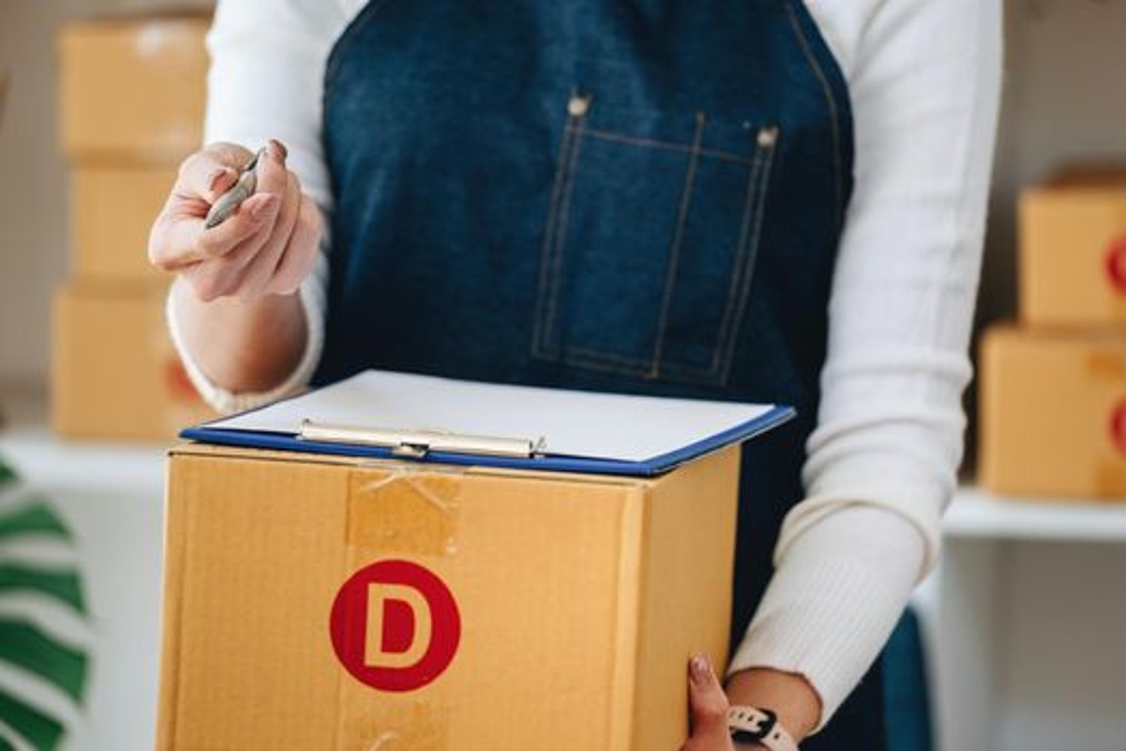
Q: Does the width of the packing tape at <404, 511> exceed 0.09 ft?
Options: Yes | No
A: Yes
Q: So which is larger, the clipboard clip at <421, 440> or else the blue clipboard at <490, 410>?
Options: the clipboard clip | the blue clipboard
A: the blue clipboard
